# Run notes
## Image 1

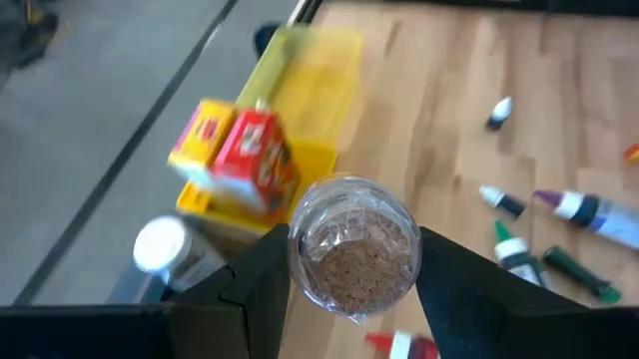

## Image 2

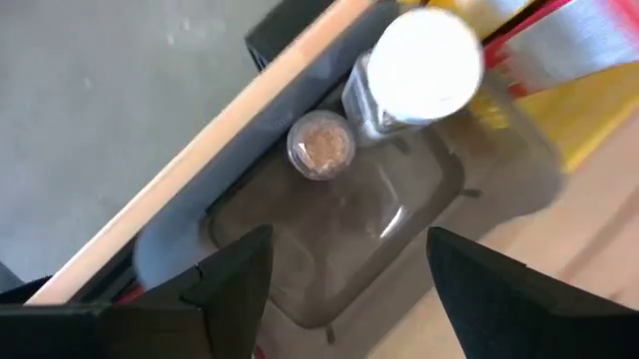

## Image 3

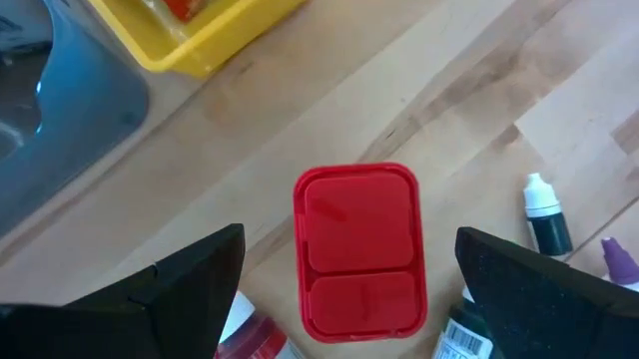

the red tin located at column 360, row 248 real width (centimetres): 5
